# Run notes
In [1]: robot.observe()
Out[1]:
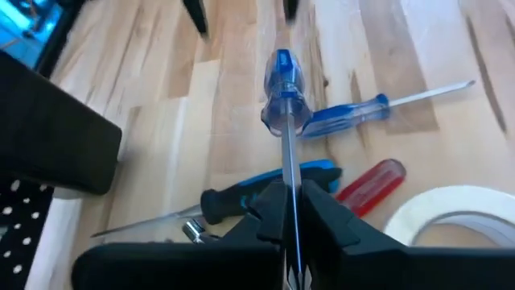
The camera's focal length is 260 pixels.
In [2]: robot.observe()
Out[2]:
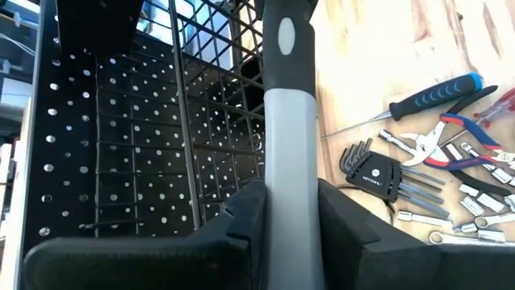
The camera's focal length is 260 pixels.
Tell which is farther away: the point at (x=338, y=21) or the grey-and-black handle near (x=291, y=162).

point at (x=338, y=21)

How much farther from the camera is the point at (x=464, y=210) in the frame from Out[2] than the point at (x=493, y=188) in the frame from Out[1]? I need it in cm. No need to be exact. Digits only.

17

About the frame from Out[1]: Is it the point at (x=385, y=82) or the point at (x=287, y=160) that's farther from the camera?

point at (x=385, y=82)

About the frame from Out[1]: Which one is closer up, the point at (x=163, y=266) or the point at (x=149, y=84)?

point at (x=163, y=266)

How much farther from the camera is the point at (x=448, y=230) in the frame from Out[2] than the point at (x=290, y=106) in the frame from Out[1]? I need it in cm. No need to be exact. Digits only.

25

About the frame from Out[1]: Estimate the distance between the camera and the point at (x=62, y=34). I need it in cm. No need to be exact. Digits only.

47

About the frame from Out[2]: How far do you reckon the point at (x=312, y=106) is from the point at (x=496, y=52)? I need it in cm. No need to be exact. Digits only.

44

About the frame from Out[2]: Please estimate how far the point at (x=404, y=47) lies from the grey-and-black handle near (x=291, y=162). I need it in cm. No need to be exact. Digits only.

46

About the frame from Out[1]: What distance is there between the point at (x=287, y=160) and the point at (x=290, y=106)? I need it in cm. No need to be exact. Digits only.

3

